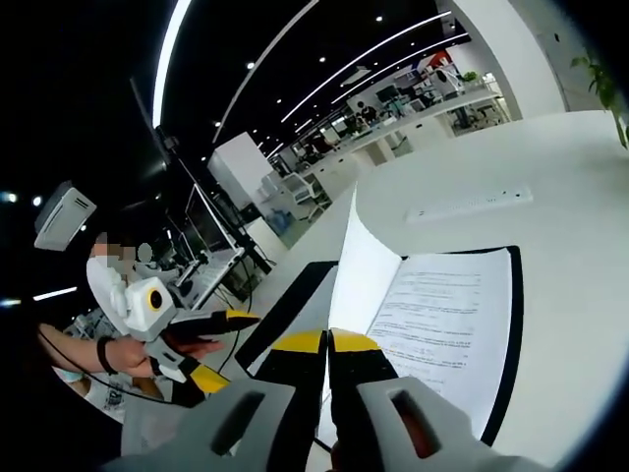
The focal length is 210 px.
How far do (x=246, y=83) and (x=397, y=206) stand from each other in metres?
3.419

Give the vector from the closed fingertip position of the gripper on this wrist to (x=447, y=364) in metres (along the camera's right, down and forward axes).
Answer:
(0.122, 0.063, 0.028)

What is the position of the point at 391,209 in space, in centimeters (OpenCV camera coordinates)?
(18.3, -8.2, 52.6)

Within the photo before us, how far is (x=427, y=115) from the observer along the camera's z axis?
1.705 m

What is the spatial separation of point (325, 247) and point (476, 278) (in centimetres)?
42.0

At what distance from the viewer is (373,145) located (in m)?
2.819

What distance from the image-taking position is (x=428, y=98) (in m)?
3.093

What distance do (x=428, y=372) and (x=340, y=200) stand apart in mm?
798

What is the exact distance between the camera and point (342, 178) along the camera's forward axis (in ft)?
8.881

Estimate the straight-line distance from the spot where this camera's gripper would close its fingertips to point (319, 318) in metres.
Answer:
0.235

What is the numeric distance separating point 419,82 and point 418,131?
117.77 inches

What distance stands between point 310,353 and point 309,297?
0.351 meters

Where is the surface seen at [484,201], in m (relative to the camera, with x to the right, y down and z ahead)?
(0.316, -0.077, 0.311)

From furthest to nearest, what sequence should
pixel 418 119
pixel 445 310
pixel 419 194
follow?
pixel 418 119
pixel 419 194
pixel 445 310

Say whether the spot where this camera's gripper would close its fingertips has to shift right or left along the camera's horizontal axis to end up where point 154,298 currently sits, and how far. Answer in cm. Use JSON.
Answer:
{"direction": "left", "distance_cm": 20.8}

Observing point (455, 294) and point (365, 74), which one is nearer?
point (455, 294)

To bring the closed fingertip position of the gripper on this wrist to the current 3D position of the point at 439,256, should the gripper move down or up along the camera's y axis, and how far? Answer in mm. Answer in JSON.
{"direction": "up", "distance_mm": 38}

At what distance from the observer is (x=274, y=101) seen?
3906 millimetres

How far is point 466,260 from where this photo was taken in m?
0.242

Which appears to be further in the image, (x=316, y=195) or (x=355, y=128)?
(x=355, y=128)

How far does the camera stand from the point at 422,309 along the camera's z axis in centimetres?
23.0

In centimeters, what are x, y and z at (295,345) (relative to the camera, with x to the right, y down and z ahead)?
(-1.3, 4.9, 8.8)

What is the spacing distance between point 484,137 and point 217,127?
437.5 cm

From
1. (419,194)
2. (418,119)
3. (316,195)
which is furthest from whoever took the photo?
(316,195)

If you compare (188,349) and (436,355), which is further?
(188,349)

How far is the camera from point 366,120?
4.681 meters

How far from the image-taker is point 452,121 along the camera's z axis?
3.069 metres
